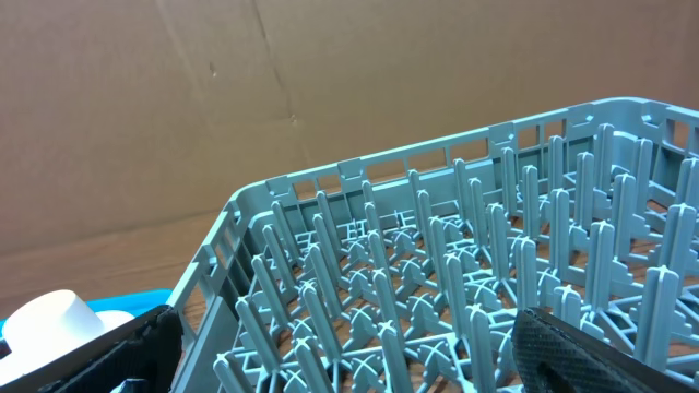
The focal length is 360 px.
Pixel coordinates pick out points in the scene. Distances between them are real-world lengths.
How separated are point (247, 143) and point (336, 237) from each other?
277 millimetres

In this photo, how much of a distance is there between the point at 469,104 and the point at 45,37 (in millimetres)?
693

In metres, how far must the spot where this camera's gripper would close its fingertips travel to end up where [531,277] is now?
0.221

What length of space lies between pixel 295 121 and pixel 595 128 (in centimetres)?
42.7

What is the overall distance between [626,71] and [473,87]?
224 mm

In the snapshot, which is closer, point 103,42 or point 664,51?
point 664,51

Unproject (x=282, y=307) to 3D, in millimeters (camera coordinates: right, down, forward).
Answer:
(-64, 113, 355)

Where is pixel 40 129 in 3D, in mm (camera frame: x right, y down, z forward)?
(-557, -119, 640)

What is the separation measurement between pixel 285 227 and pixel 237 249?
0.075 m

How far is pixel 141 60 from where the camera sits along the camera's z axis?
0.574m

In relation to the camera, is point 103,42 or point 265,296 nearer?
point 265,296

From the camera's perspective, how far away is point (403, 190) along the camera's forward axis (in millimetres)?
450

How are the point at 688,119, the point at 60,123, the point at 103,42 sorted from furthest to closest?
the point at 60,123 > the point at 103,42 > the point at 688,119

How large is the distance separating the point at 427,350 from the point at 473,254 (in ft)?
0.495

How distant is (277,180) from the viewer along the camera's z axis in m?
0.448

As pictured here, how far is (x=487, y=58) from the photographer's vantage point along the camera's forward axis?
1.755 feet

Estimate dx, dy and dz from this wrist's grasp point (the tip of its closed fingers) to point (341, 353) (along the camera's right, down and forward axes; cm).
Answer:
(-0.4, 9.6, 19.6)

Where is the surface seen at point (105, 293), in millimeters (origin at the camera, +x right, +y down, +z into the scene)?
(-354, 145, 516)

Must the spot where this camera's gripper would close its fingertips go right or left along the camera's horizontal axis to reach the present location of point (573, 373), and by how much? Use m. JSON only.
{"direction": "right", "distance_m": 0.046}

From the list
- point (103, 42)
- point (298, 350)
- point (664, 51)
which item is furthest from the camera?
point (103, 42)

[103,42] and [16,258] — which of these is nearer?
[103,42]

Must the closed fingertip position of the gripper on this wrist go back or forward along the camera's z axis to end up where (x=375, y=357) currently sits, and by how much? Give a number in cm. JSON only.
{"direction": "forward", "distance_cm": 18.1}

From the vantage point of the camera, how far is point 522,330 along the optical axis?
0.091 metres

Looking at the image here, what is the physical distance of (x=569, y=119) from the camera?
16.55 inches

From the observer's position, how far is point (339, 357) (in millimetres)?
289

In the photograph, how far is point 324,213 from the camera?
44.5 centimetres

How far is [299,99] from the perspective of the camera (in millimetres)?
584
